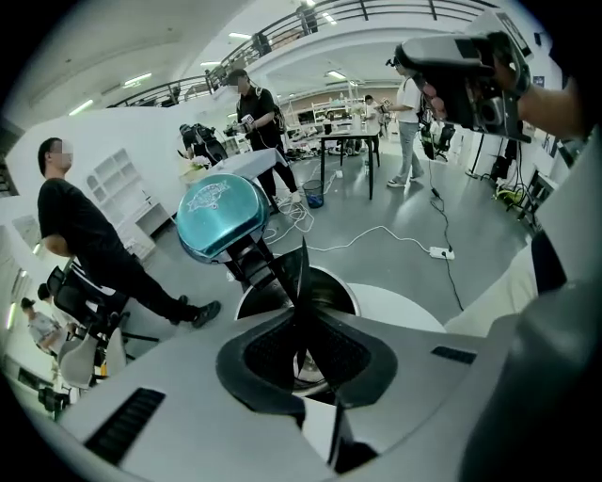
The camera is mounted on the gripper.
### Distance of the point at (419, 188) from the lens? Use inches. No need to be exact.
about 67 in

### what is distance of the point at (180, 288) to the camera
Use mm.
about 1424 mm

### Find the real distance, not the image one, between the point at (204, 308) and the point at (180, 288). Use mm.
about 636 mm

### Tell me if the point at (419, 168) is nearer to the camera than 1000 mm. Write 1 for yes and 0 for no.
0

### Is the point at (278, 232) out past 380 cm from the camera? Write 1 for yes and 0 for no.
0

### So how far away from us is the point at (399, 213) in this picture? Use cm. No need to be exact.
about 146 cm

